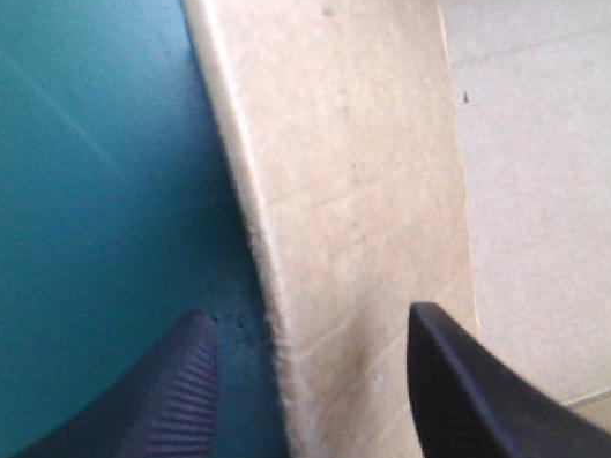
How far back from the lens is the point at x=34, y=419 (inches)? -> 8.3 in
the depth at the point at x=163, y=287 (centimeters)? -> 21.0 cm
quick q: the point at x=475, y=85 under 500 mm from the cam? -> yes
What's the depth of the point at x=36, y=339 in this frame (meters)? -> 0.207 m
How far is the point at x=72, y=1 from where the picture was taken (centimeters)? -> 18.7 cm
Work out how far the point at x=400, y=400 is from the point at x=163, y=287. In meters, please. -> 0.102 m
